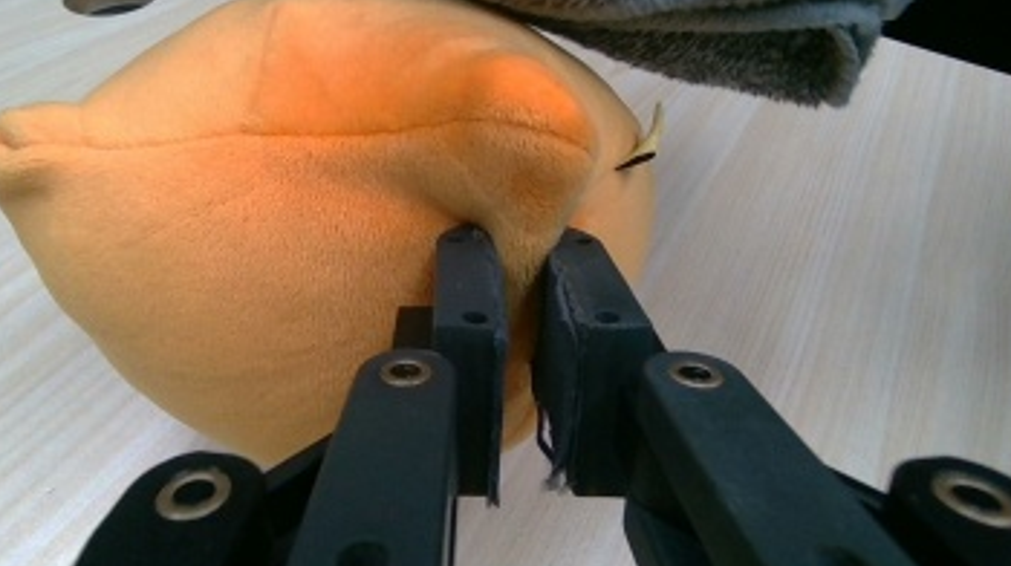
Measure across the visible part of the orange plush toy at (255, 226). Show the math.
Actual size ≈ 12.3 cm
Endpoints: (30, 251), (651, 184)
Size in pixels = √((651 − 30)² + (251 − 184)²) = 625 px
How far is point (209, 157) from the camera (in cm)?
10.3
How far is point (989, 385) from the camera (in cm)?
20.4
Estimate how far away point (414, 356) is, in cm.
7.2
